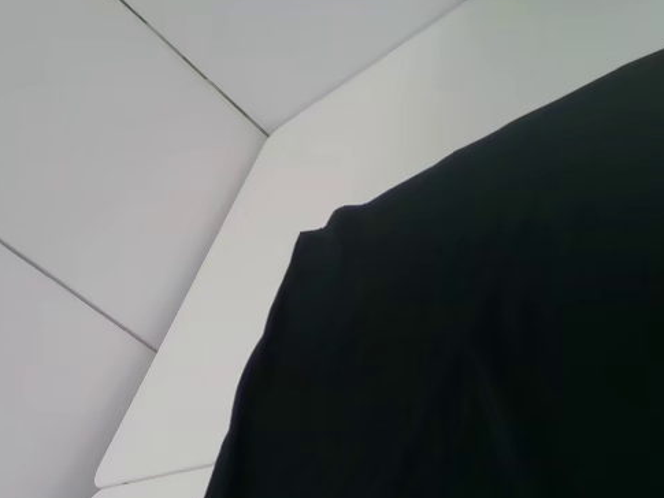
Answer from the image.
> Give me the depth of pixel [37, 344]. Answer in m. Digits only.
0.970
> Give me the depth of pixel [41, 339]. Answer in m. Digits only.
0.976
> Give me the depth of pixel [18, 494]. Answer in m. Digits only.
0.911
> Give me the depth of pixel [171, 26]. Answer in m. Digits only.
1.177
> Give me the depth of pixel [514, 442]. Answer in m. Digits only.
0.475
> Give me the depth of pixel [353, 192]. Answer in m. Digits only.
0.897
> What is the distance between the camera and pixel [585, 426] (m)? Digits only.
0.445
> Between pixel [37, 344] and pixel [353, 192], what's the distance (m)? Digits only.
0.415
